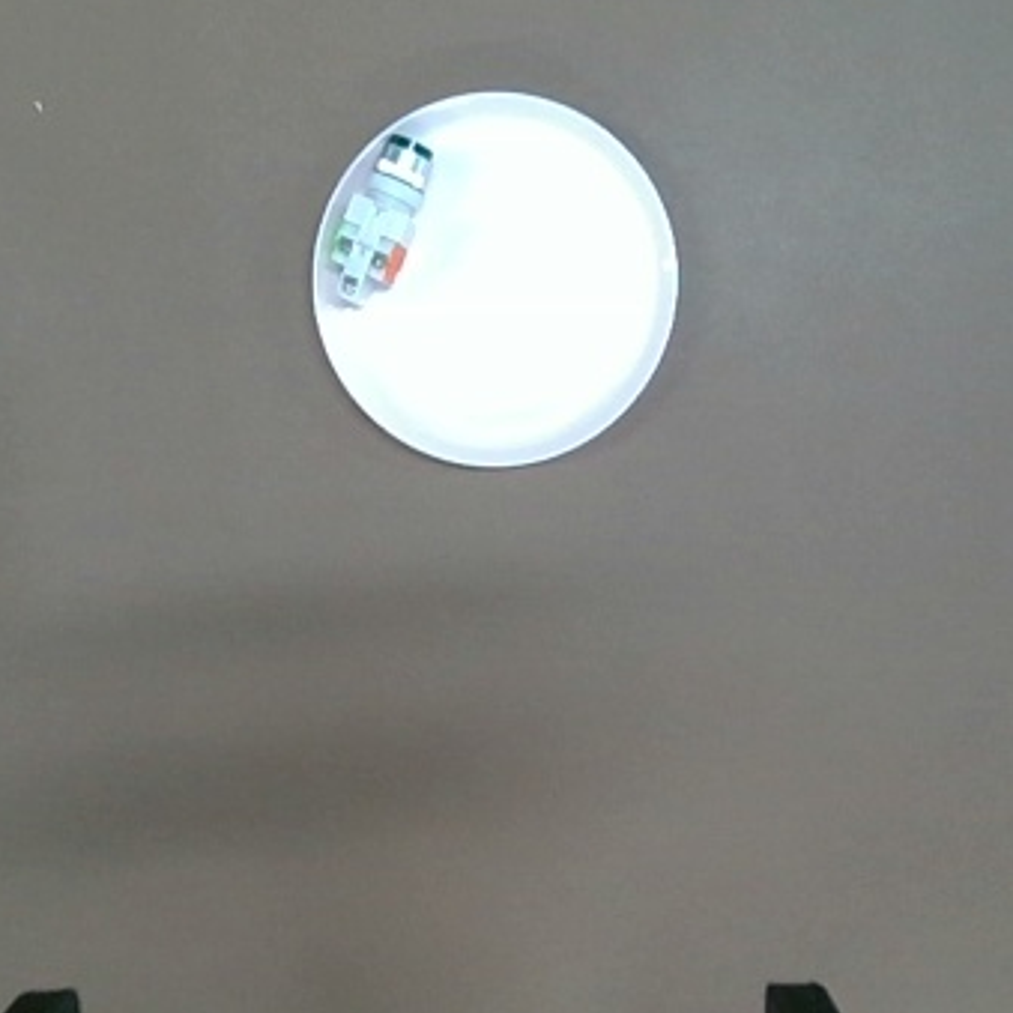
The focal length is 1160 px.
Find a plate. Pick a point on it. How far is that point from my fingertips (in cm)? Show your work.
Where the fingertips would meet: at (423, 1008), depth: about 16.4 cm
Plate: at (524, 327), depth: about 59.9 cm
Ahead = object depth - fingertip depth = 59.9 - 16.4 = 43.5 cm
Right of the fingertips: about 2.3 cm
Down from the fingertips: about -19.4 cm
Straight-line distance = sqrt(ahead^2 + right^2 + down^2) = sqrt(43.5^2 + 2.3^2 + (-19.4)^2) = 47.7 cm
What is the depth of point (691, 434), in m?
0.609
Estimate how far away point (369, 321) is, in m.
0.600
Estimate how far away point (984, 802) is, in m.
0.636
